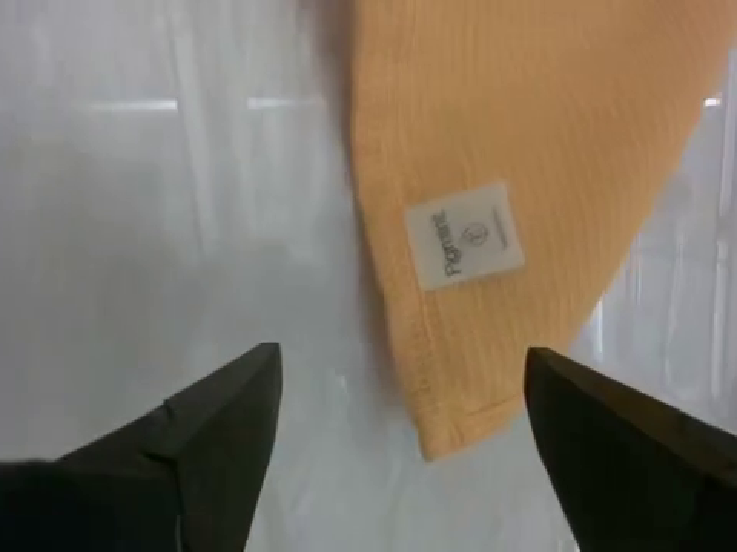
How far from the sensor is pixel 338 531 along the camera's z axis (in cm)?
16.7

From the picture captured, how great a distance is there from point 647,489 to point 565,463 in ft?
0.070

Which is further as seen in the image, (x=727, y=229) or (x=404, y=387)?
(x=727, y=229)

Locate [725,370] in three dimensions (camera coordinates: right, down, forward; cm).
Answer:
(20.1, 5.3, 28.1)

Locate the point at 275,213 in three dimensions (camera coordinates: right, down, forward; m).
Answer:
(-0.027, -0.018, 0.145)

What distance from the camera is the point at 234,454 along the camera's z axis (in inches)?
2.93

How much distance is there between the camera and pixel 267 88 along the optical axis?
0.139 metres

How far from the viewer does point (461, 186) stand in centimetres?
15.5

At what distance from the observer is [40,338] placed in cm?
12.0

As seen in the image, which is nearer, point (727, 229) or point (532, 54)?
point (532, 54)

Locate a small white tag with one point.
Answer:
(465,238)

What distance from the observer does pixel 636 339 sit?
0.238 meters

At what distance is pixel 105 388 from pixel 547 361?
0.355 ft

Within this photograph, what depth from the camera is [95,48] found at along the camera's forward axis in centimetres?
11.8

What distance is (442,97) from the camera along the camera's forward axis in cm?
15.2

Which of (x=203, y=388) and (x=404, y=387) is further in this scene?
(x=404, y=387)

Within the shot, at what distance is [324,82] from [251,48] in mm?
22
